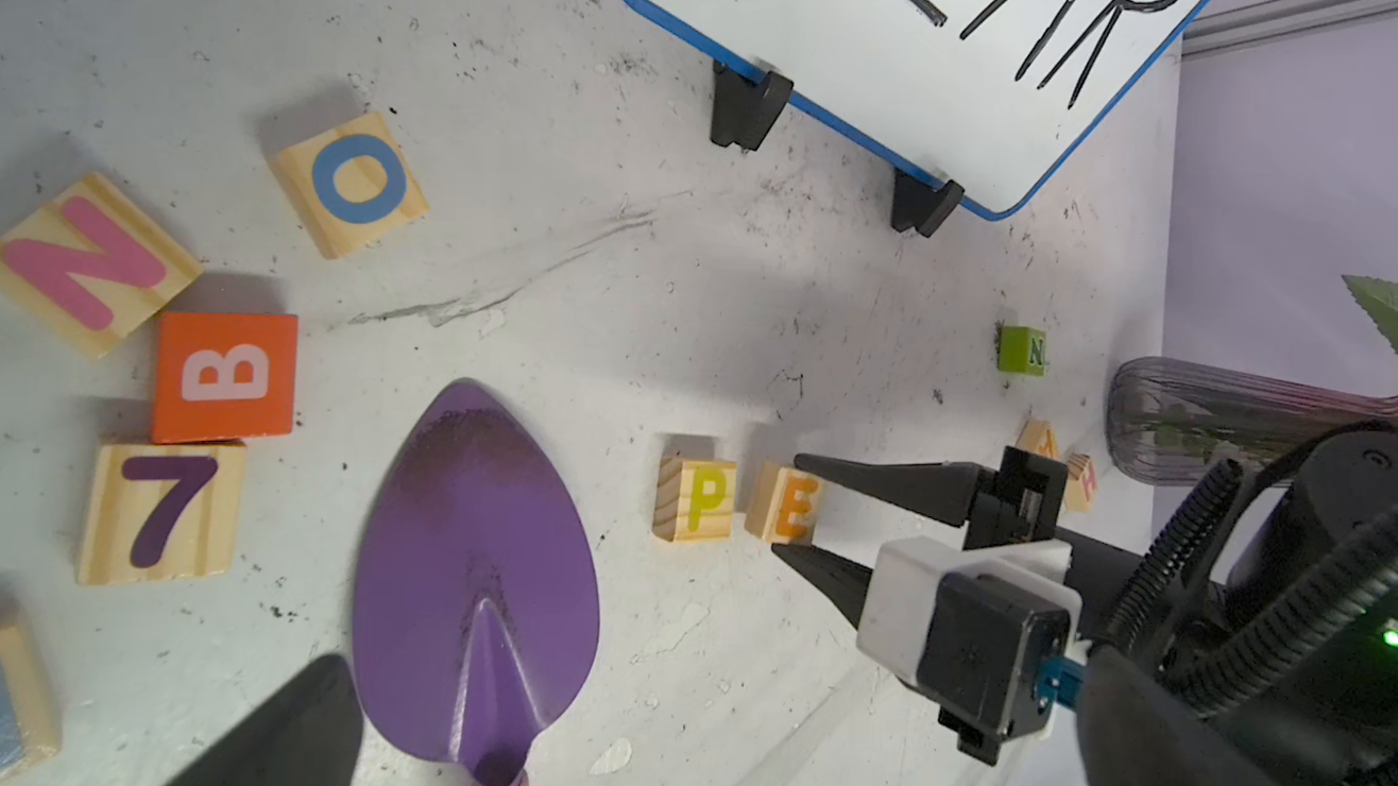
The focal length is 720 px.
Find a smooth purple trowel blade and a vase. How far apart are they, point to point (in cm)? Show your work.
Smooth purple trowel blade: pixel (472, 638), depth: about 21.0 cm
Vase: pixel (1180, 409), depth: about 59.3 cm
Difference across the image: about 45.0 cm
Depth difference = 59.3 - 21.0 = 38.3 cm
Distance = sqrt(difference across the image^2 + depth difference^2) = sqrt(45.0^2 + 38.3^2) = 59.1 cm
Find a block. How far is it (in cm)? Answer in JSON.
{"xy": [89, 262], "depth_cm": 16.2}
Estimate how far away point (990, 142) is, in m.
0.38
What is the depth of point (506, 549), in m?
0.22
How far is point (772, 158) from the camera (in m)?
0.34
